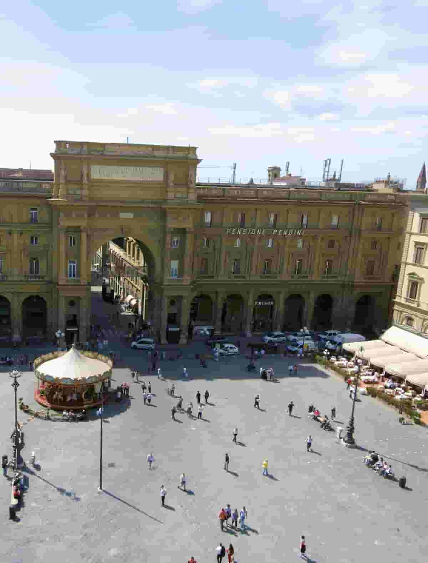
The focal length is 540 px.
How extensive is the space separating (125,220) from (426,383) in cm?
3358

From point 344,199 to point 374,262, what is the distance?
8.99 m

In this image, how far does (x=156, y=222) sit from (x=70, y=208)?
30.1 ft

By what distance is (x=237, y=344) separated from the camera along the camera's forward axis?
201 ft

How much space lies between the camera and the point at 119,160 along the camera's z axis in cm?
5481

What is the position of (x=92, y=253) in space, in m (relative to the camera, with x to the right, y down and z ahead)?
(-12.75, -2.97, 56.75)

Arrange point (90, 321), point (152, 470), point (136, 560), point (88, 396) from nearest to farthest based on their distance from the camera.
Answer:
point (136, 560) < point (152, 470) < point (88, 396) < point (90, 321)

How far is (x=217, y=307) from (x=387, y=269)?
22759 millimetres

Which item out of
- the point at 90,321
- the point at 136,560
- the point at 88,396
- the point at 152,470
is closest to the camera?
the point at 136,560

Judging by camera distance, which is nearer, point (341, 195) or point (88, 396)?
point (88, 396)

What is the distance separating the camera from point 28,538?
2630cm

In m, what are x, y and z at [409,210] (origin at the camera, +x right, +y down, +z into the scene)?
(22.16, -8.08, 61.06)

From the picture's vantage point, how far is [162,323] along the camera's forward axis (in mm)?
58938

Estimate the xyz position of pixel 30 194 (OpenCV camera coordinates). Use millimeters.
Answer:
(-18437, -8744, 54156)

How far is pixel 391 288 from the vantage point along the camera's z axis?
69938 mm

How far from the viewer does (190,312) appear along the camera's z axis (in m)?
65.5

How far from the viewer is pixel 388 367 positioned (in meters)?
51.6

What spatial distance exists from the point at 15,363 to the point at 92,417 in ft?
45.8

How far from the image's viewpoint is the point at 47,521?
27.7m

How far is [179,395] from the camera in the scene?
45.8 meters

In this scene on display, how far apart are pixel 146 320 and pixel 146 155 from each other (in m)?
20.6

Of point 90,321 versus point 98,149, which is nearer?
point 98,149

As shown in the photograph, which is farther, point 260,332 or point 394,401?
point 260,332
